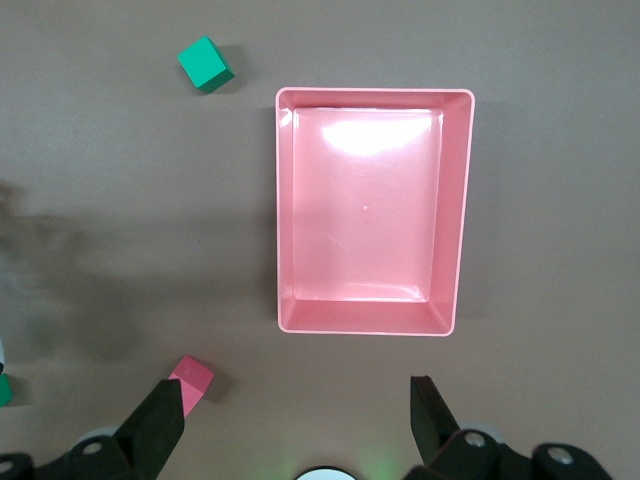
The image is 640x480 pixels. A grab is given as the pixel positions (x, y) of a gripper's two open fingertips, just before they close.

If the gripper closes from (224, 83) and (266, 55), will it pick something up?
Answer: No

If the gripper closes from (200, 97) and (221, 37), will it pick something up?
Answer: Yes

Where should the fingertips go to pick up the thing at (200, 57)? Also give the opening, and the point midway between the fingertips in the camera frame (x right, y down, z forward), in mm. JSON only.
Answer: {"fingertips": [[188, 81], [229, 52]], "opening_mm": 71, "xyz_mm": [-158, -244, 539]}

